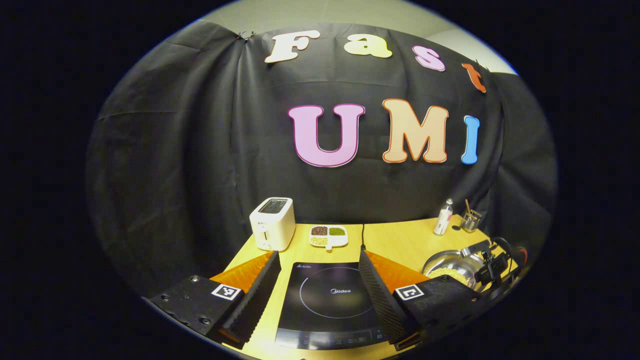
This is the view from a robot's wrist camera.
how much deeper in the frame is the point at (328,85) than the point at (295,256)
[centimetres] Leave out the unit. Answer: 7.5
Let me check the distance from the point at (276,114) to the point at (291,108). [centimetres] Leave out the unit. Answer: 7.5
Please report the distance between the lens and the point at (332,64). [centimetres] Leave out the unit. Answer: 52.8
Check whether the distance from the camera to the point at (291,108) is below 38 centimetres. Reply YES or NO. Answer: NO
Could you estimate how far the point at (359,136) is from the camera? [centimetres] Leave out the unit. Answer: 61.5
